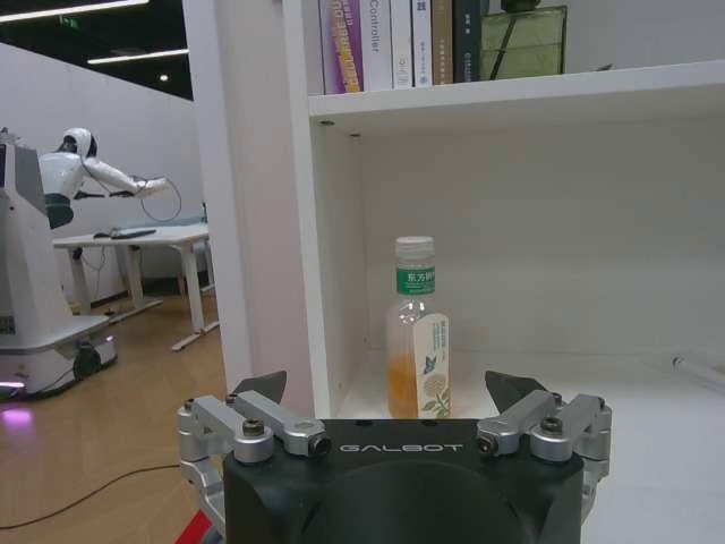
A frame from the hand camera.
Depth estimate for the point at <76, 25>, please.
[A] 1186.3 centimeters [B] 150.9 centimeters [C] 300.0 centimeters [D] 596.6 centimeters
D
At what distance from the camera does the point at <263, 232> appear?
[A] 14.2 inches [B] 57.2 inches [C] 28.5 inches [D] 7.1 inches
C
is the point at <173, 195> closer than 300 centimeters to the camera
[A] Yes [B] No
B
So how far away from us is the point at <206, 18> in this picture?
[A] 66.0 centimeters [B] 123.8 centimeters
A
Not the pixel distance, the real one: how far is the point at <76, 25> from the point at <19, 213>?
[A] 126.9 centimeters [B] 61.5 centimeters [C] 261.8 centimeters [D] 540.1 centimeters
D
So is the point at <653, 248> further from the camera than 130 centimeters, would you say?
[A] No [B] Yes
A
